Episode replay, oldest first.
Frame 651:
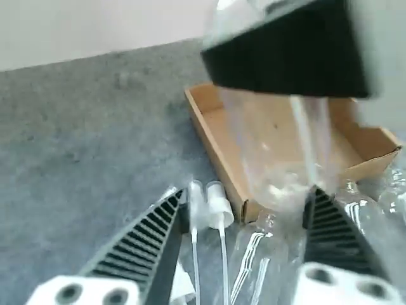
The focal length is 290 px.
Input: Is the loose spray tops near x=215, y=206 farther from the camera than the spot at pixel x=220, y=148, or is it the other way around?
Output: spot at pixel x=220, y=148
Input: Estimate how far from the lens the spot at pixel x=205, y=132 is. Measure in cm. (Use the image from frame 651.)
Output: 27.8
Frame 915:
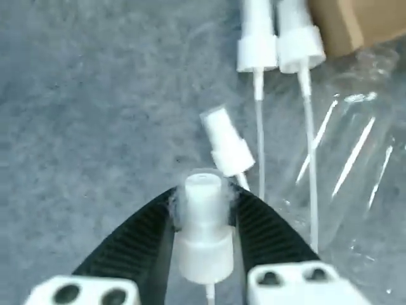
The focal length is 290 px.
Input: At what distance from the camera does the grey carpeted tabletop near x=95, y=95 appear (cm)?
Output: 18.7
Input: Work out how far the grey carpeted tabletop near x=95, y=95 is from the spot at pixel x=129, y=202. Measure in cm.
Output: 7.6
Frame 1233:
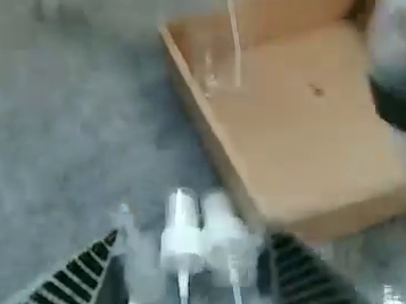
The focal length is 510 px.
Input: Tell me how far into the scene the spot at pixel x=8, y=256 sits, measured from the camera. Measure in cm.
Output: 27.2
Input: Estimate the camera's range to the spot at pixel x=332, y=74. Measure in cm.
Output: 33.6
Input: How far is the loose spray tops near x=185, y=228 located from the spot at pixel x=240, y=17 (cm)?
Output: 14.7
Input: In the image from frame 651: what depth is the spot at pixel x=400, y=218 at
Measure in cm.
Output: 25.1
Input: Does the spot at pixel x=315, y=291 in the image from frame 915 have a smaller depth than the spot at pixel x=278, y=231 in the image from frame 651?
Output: yes
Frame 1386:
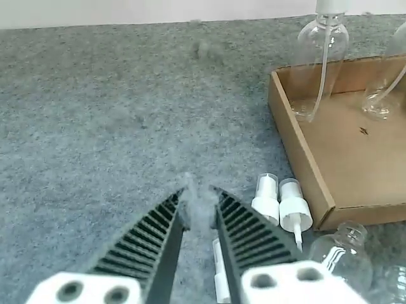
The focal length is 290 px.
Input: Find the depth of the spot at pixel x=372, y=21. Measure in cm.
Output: 39.4
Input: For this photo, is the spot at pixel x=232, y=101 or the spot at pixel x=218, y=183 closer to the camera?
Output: spot at pixel x=218, y=183
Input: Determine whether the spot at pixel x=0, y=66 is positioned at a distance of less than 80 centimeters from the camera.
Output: yes
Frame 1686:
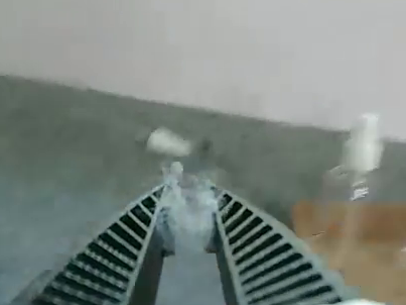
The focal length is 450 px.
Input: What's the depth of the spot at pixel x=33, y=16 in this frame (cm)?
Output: 50.6
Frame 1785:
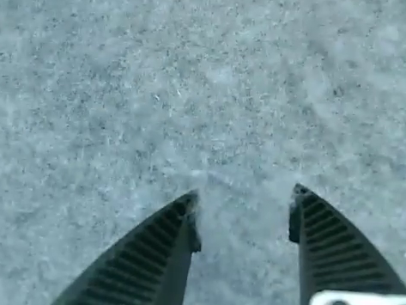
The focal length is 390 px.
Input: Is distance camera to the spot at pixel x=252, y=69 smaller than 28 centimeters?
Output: yes
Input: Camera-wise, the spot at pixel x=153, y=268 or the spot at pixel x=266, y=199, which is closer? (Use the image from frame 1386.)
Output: spot at pixel x=153, y=268
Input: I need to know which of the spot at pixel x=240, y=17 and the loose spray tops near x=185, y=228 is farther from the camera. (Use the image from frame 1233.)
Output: spot at pixel x=240, y=17
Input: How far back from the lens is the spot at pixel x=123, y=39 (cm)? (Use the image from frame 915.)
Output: 17.7
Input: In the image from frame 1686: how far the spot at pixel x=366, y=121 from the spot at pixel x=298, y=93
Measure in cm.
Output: 20.4
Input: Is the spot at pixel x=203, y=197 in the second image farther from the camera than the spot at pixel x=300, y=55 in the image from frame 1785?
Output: no
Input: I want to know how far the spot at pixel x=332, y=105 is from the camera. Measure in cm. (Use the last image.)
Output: 14.4
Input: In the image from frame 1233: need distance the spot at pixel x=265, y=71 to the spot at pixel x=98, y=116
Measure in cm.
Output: 11.3
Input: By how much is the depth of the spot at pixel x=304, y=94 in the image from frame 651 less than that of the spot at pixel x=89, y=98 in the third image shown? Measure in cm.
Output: 26.3
